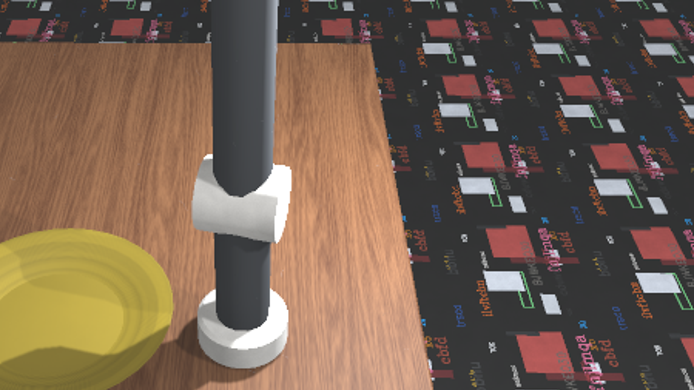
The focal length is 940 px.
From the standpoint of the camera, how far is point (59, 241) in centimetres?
96.2

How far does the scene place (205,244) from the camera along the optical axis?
1.002 metres

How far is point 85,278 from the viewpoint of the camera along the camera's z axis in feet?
3.094

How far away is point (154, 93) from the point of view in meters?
1.221

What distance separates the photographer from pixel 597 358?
6.225 feet

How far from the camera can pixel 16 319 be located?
0.892 meters

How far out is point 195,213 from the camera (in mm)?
773

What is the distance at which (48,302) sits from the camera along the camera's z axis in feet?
2.993

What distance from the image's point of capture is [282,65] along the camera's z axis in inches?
50.89
